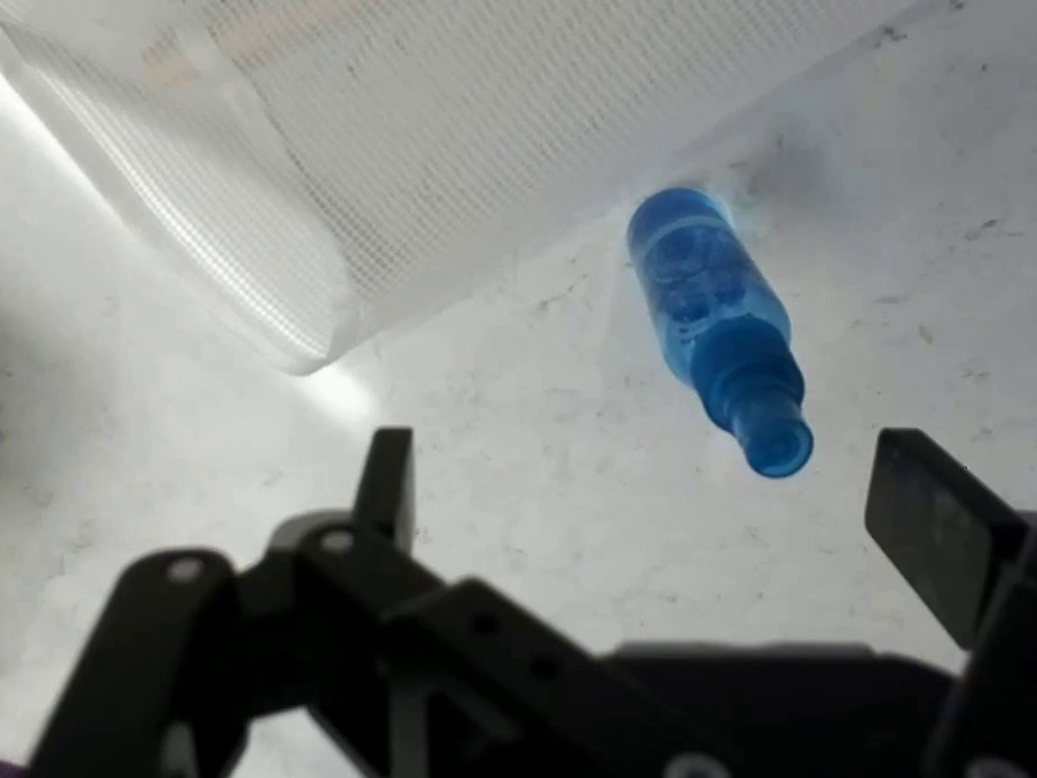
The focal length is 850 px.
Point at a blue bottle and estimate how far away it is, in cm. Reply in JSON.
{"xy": [718, 313], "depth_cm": 20.6}
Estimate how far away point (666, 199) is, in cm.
26.7
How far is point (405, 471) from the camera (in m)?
0.139
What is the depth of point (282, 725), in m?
0.402
